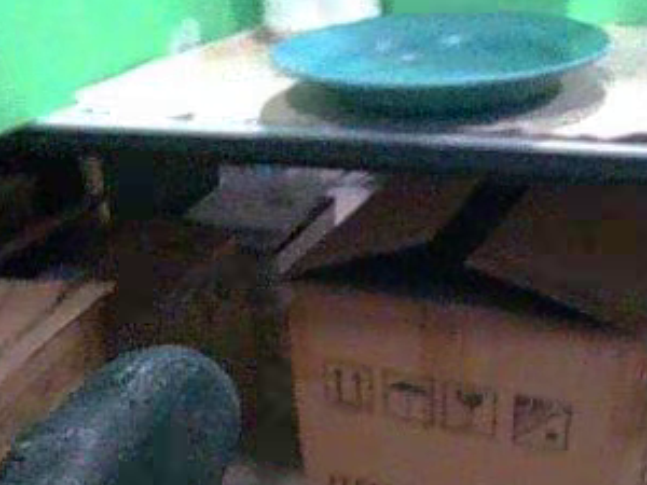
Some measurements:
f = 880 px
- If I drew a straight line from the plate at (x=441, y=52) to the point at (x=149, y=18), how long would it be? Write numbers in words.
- twenty-three centimetres
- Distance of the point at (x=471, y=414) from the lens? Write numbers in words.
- seventy-five centimetres
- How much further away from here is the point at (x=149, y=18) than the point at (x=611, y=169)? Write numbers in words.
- twenty-five centimetres
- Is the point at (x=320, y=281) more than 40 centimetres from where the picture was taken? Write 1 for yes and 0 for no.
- 1
